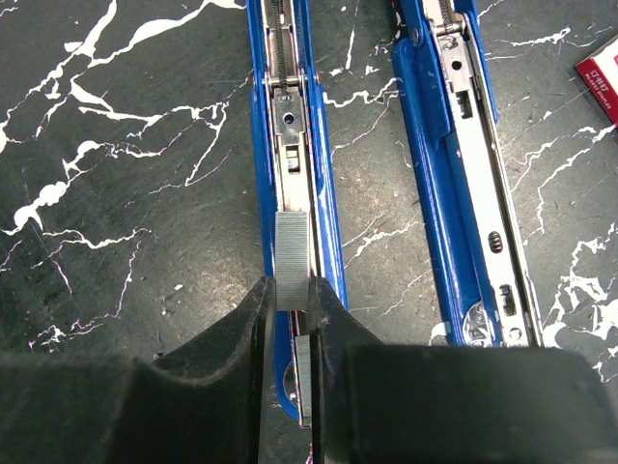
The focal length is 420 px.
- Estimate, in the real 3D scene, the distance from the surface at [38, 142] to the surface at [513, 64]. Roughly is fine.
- 218 millimeters
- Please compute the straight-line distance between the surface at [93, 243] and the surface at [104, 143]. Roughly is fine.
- 45 millimeters
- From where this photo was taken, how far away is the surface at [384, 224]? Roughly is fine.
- 191 millimeters
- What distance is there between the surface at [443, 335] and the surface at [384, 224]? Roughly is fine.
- 59 millimeters
